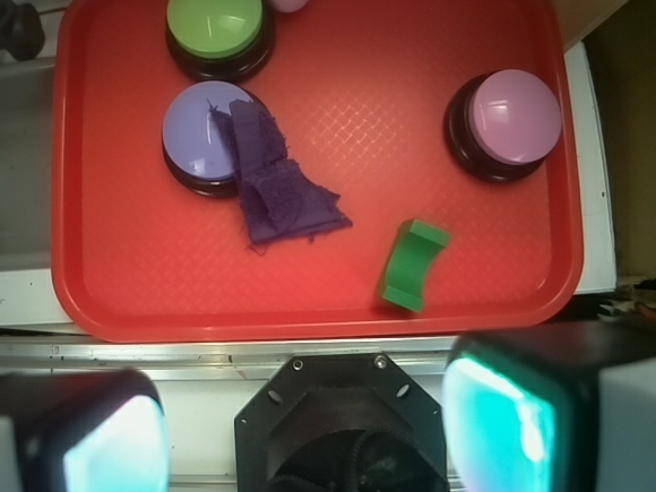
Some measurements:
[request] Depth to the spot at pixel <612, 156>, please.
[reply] Depth: 31.4 cm.
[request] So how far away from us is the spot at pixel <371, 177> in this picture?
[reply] The depth is 29.5 cm.
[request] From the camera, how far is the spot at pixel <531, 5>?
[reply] The spot at pixel <531, 5> sits about 30.8 cm away.
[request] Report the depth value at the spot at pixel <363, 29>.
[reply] The camera is 30.3 cm from the spot at pixel <363, 29>.
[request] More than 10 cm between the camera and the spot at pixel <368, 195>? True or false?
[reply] true
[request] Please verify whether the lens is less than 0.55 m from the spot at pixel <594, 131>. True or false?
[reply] true
